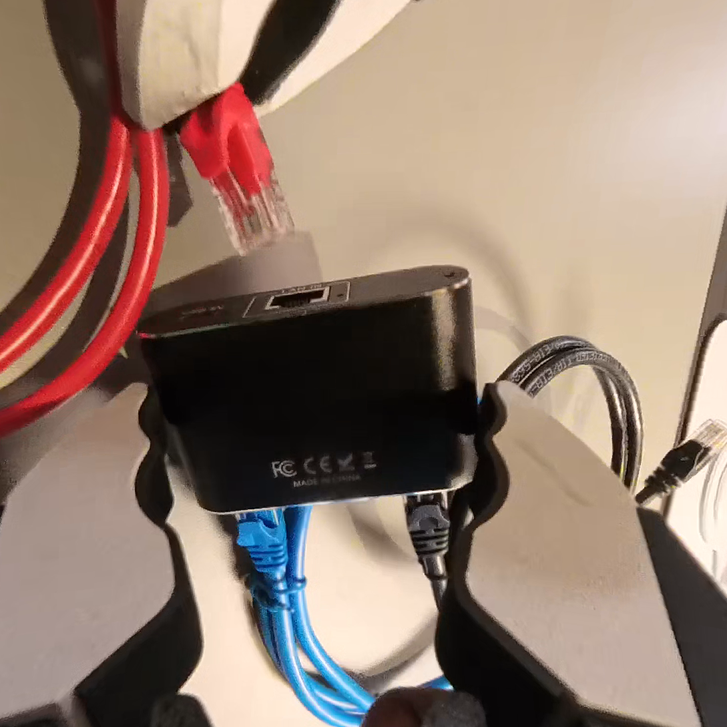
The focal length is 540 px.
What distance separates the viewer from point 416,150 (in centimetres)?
20.0

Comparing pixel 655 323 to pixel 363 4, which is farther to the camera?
pixel 655 323

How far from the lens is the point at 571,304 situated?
0.880 ft

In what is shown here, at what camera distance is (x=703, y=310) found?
1.183ft

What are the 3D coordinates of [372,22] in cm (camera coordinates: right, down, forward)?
(0.1, -7.0, 12.2)

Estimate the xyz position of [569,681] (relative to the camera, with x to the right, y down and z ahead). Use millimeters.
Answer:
(24, 38, 61)

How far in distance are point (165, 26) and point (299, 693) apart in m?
0.182

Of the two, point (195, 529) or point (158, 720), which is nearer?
point (158, 720)

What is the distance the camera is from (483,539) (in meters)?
0.081

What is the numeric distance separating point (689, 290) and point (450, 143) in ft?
0.701

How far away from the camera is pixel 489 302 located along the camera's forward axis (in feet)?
0.757

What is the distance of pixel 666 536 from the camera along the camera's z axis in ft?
0.272

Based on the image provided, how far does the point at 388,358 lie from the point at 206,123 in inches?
2.30

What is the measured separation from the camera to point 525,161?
23.8cm

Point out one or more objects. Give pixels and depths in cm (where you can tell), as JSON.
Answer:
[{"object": "blue cord", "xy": [262, 541]}, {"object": "black cord", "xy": [429, 527]}, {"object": "open port", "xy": [297, 300], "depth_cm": 12.5}]

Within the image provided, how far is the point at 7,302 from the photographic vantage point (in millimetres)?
122

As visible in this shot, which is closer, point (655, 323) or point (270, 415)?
point (270, 415)

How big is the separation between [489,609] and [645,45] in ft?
1.007
